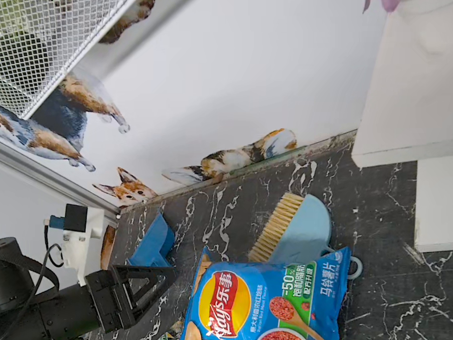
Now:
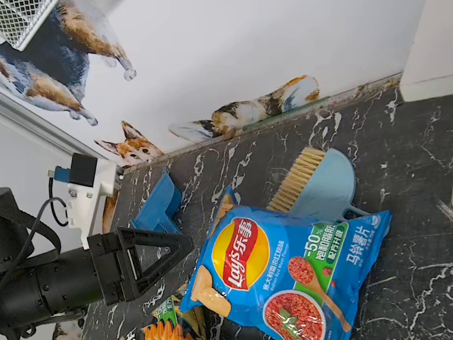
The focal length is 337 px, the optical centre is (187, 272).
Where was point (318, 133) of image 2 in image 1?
[297, 180]
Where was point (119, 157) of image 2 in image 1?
[116, 198]
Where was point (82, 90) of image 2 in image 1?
[80, 141]
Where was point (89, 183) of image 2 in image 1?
[81, 229]
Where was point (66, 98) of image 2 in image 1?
[66, 148]
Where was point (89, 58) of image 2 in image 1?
[87, 115]
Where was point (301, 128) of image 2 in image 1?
[282, 175]
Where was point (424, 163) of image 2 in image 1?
[390, 209]
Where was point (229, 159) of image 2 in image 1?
[218, 202]
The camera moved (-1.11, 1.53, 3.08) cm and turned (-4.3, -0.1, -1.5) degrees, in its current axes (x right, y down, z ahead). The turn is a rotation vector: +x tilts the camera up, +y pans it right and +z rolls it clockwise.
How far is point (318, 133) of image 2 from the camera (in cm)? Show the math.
Match in image 1: (297, 180)
Lens distortion: small, but non-square pixels can throw off triangulation
Estimated depth ≈ 46.6 cm
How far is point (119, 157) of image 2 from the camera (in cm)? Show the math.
Match in image 1: (116, 198)
Lens distortion: small, but non-square pixels can throw off triangulation
Estimated depth ≈ 84.3 cm
